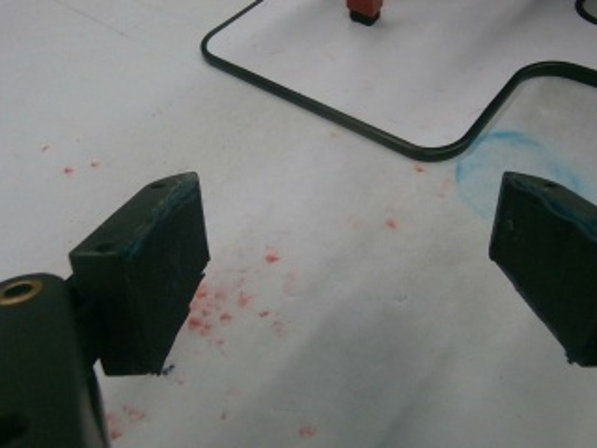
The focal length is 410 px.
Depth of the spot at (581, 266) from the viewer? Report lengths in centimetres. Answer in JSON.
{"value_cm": 7.3}
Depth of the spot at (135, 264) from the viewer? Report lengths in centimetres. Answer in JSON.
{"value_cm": 7.4}
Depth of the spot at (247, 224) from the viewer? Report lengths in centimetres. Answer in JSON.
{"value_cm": 15.9}
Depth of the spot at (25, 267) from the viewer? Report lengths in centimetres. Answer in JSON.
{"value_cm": 16.4}
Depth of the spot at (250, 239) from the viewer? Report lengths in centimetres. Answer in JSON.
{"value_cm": 15.5}
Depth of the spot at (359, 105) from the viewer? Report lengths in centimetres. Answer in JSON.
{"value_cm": 18.2}
